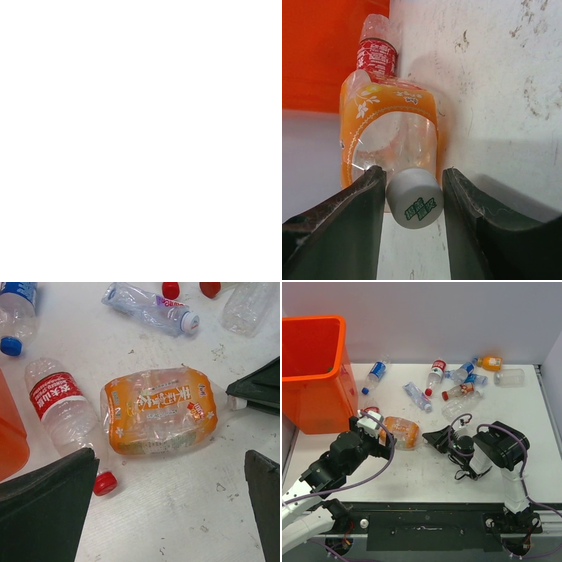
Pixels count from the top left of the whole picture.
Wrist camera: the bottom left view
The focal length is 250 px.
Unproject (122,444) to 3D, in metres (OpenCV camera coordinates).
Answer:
(-0.021, 0.029, 0.328)

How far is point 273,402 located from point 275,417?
3.21 inches

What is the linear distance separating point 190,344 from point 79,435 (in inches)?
9.62

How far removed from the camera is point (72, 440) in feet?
1.15

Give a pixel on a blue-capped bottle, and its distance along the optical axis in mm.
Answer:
(16, 305), 467 mm

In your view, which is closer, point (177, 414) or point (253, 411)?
point (177, 414)

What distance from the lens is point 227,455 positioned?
35.6cm

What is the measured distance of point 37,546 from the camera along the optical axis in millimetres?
94

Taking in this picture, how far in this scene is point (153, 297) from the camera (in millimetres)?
457

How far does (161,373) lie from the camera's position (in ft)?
1.14

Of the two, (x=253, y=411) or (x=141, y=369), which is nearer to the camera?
(x=253, y=411)

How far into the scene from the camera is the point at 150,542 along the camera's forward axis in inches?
12.98

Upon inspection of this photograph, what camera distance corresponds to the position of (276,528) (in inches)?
3.60

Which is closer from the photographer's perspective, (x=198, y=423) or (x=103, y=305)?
(x=198, y=423)

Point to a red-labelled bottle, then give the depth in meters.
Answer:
(62, 407), 0.368 meters

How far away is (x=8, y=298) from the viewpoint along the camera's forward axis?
462mm

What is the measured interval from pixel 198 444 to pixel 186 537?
12.9 centimetres

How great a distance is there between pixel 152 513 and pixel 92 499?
3.40 inches

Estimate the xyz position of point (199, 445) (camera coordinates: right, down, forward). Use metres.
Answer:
(0.089, 0.034, 0.368)
